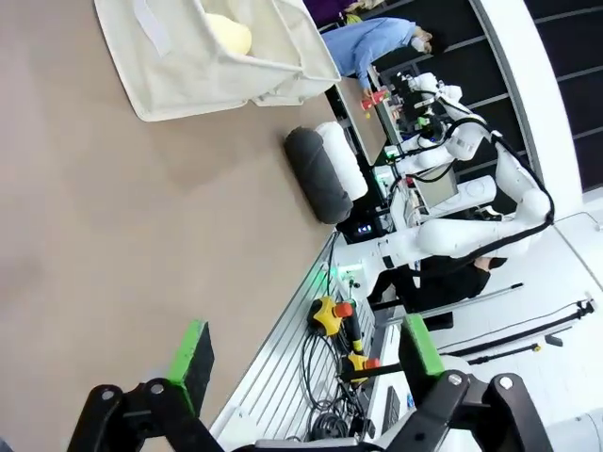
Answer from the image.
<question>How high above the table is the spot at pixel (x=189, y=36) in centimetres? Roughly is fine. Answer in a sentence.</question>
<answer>Relative to the table, the height of the spot at pixel (x=189, y=36) is 11 centimetres.</answer>
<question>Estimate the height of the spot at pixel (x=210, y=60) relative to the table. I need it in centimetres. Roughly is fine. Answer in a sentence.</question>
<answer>The spot at pixel (x=210, y=60) is 11 centimetres above the table.</answer>
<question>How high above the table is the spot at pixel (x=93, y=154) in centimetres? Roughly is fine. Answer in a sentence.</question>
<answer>Relative to the table, the height of the spot at pixel (x=93, y=154) is 0 centimetres.</answer>
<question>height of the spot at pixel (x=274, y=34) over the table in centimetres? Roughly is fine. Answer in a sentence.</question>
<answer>The spot at pixel (x=274, y=34) is 11 centimetres above the table.</answer>
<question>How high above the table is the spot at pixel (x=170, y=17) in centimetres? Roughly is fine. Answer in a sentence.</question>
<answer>Measured up from the table, the spot at pixel (x=170, y=17) is at 10 centimetres.</answer>
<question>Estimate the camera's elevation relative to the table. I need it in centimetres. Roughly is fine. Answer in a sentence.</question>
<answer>The camera is 28 centimetres above the table.</answer>
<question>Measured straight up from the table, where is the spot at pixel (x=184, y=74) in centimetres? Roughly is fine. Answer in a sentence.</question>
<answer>Measured up from the table, the spot at pixel (x=184, y=74) is at 8 centimetres.</answer>
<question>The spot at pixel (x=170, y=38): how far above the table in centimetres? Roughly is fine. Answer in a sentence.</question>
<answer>Relative to the table, the height of the spot at pixel (x=170, y=38) is 9 centimetres.</answer>
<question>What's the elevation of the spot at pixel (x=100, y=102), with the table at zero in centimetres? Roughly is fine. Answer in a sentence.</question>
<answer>The spot at pixel (x=100, y=102) is 0 centimetres above the table.</answer>
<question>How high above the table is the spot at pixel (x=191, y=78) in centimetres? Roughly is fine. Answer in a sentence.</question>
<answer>Relative to the table, the height of the spot at pixel (x=191, y=78) is 8 centimetres.</answer>
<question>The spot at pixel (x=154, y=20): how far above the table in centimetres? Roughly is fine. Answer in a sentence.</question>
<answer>Relative to the table, the height of the spot at pixel (x=154, y=20) is 8 centimetres.</answer>
